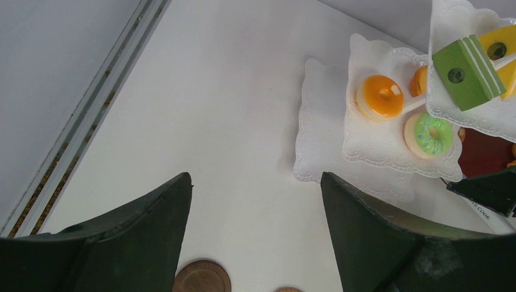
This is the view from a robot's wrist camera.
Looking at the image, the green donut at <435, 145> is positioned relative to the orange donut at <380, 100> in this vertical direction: down.
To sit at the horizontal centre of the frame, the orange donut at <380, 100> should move left.
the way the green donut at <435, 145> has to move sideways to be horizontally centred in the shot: left.
